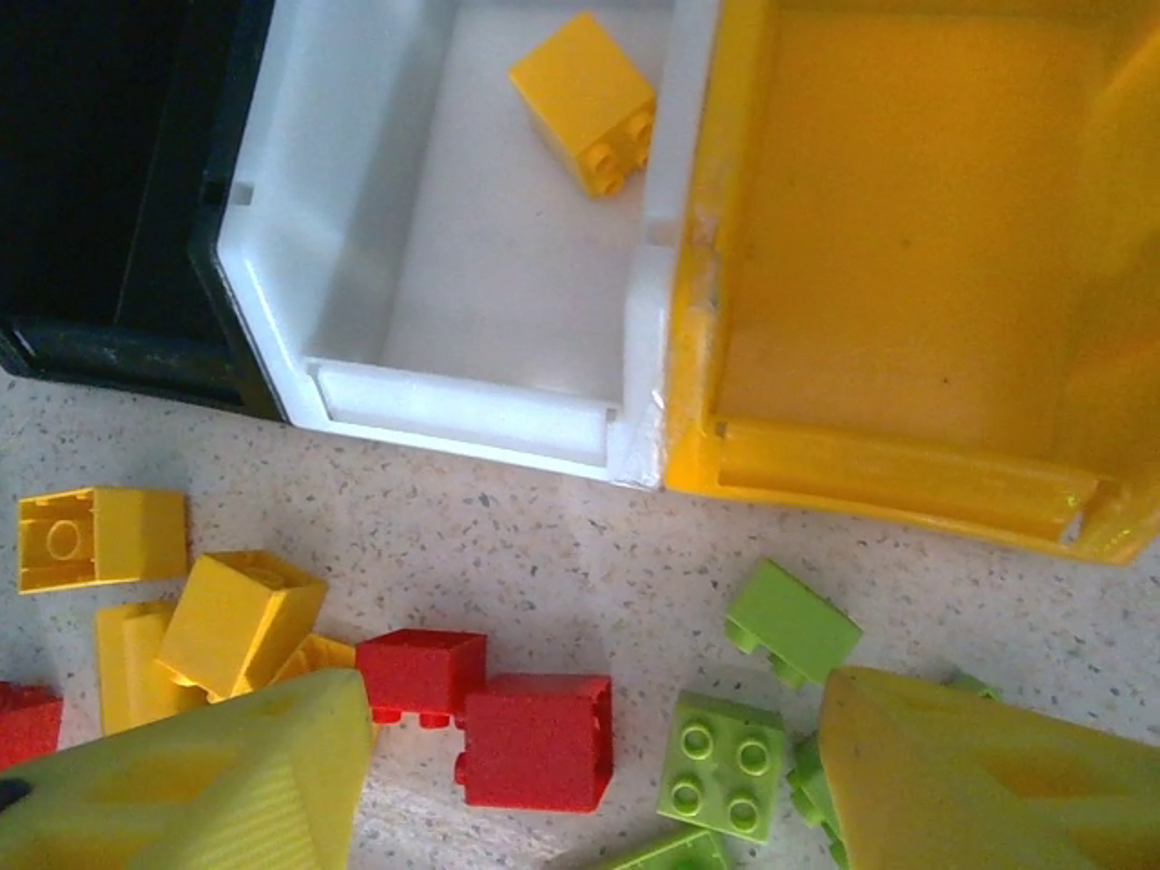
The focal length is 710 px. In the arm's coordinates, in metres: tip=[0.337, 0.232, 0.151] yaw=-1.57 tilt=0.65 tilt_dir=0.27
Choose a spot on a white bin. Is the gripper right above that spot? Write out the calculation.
White bin: pixel (454, 396)
Spot straight below the gripper: (677, 619)
Error right in the picture ≈ -0.060 m
Error up in the picture ≈ 0.066 m
Picture right, in the arm's axes = (cos(yaw), sin(yaw)) = (cos(-1.57), sin(-1.57)) = (0.001, -1.000)
Picture up, in the arm's axes = (-sin(yaw), cos(yaw)) = (1.000, 0.001)
Move = error right × picture right + error up × picture up = -0.060 × (0.001, -1.000) + 0.066 × (1.000, 0.001) = (0.066, 0.060) m
Target = tip + move = (0.337, 0.232) + (0.066, 0.060) = (0.403, 0.292) m
Distance to move = √(0.066² + 0.060²) = 0.089 m
Lined up (within 0.02 m)? 0.089 ≥ 0.02, so no
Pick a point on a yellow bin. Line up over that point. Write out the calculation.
Yellow bin: pixel (872, 464)
Spot straight below the gripper: (677, 619)
Error right in the picture ≈ 0.054 m
Error up in the picture ≈ 0.043 m
Picture right, in the arm's axes = (cos(yaw), sin(yaw)) = (cos(-1.57), sin(-1.57)) = (0.001, -1.000)
Picture up, in the arm's axes = (-sin(yaw), cos(yaw)) = (1.000, 0.001)
Move = error right × picture right + error up × picture up = 0.054 × (0.001, -1.000) + 0.043 × (1.000, 0.001) = (0.043, -0.054) m
Target = tip + move = (0.337, 0.232) + (0.043, -0.054) = (0.380, 0.178) m
Distance to move = √(0.043² + (-0.054)²) = 0.069 m
Already lined up (within 0.02 m)? 0.069 ≥ 0.02, so no
